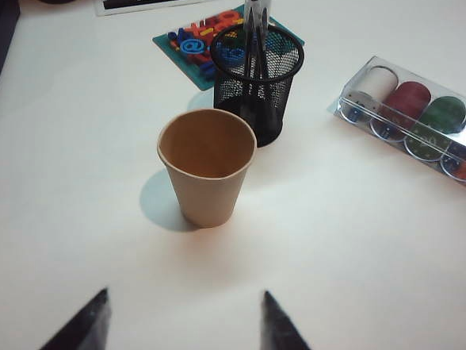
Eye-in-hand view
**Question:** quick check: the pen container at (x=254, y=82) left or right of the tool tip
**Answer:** right

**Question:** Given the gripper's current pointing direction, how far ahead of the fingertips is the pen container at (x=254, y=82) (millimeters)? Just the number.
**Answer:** 250

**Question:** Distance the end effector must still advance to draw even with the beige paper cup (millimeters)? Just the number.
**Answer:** 227

